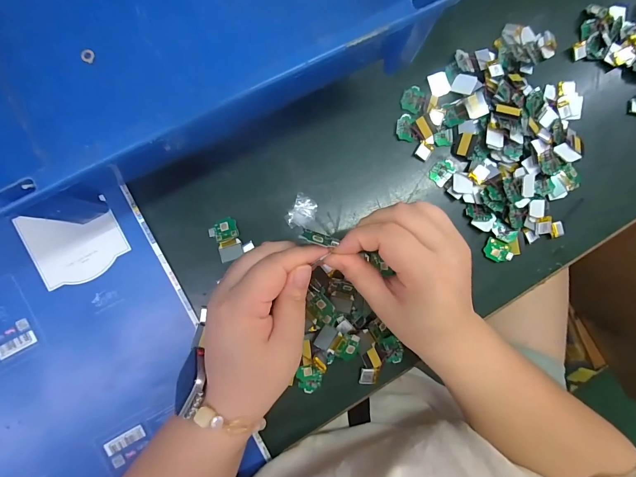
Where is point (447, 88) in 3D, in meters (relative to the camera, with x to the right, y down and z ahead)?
(0.128, -0.148, 0.321)

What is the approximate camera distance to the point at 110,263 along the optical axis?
0.288 m

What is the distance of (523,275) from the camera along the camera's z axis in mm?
320

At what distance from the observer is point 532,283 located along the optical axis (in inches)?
12.64

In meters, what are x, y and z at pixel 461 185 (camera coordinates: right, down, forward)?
(0.136, -0.051, 0.310)

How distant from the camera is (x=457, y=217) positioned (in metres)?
0.318

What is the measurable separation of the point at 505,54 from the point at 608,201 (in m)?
0.182

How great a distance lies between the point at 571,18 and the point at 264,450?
20.67 inches

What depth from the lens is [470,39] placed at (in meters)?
0.329

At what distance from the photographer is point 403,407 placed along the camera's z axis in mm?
344

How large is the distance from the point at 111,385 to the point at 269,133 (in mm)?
264

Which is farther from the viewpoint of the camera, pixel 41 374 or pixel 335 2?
pixel 41 374

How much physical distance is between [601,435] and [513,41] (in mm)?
362

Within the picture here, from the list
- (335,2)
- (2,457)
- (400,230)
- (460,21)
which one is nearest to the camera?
(400,230)

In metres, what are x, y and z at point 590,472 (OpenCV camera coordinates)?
(0.204, 0.175, 0.244)

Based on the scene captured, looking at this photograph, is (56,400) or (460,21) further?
(460,21)

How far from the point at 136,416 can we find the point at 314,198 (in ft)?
0.817

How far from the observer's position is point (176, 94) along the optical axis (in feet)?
0.775

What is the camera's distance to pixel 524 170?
0.314 m

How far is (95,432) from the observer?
0.279 meters

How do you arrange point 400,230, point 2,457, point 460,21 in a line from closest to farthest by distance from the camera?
point 400,230 < point 2,457 < point 460,21

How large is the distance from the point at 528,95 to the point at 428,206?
197 mm

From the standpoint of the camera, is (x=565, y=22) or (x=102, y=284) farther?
(x=565, y=22)
